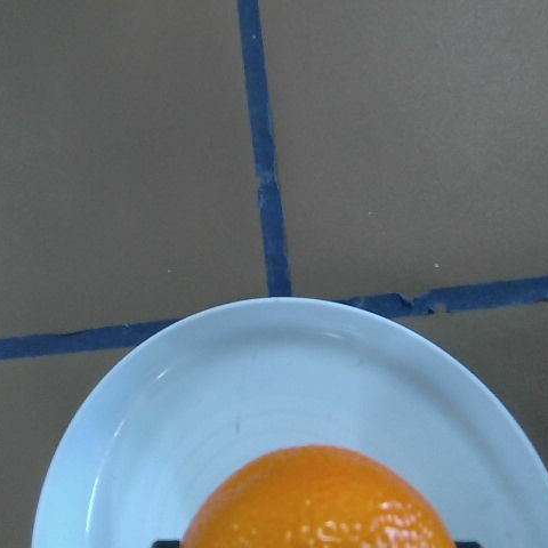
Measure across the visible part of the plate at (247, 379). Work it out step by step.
True size ≈ 16.1 cm
Edges: (71, 422), (515, 422)
Apparent size = 515 - 71 = 444 px
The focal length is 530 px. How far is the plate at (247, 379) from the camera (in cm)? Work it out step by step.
Distance = focal length · true size / apparent size = 530 · 16.1 / 444 = 19.2 cm
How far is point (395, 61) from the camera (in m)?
0.225
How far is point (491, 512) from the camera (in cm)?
17.8
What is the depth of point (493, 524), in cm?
17.7
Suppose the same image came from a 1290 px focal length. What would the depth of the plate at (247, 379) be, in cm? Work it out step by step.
Distance = focal length · true size / apparent size = 1290 · 16.1 / 444 = 46.8 cm
